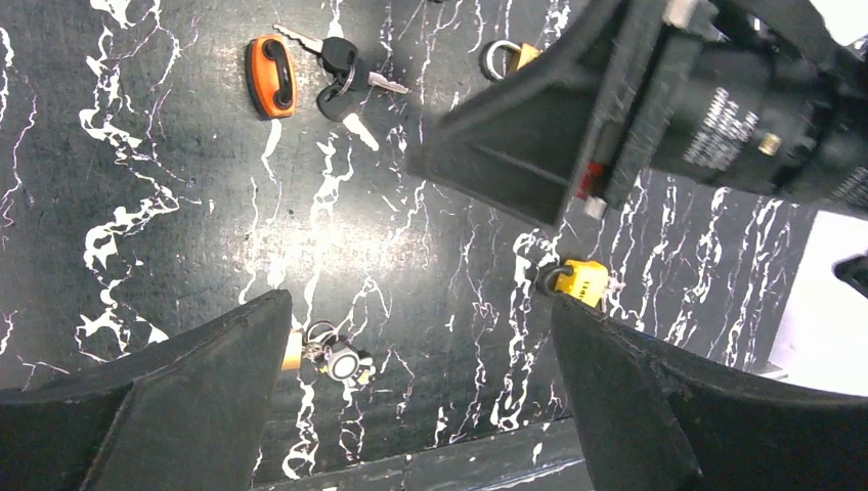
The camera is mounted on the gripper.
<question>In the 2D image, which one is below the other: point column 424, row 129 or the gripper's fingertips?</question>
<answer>the gripper's fingertips</answer>
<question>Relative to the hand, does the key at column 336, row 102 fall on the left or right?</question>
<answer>left</answer>
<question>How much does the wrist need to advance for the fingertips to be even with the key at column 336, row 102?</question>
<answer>around 0.186 meters</answer>
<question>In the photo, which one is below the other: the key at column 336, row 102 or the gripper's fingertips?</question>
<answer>the gripper's fingertips</answer>
